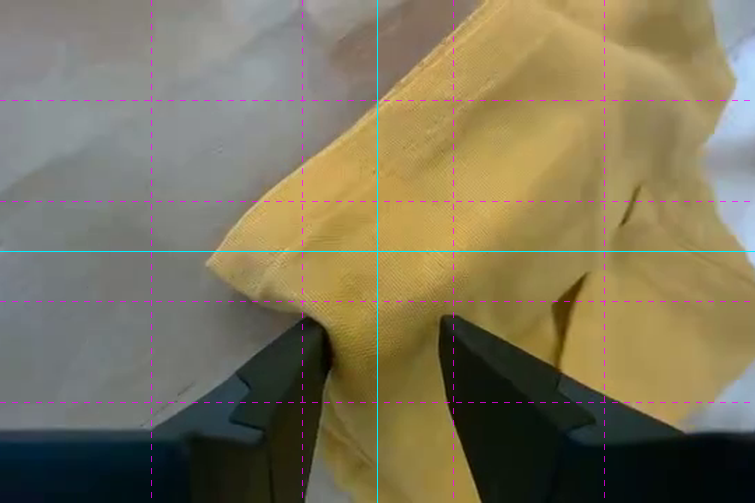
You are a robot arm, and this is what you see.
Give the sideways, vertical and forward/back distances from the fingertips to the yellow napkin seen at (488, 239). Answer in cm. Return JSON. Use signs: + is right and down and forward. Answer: {"right_cm": 3.2, "down_cm": -1.7, "forward_cm": 2.3}
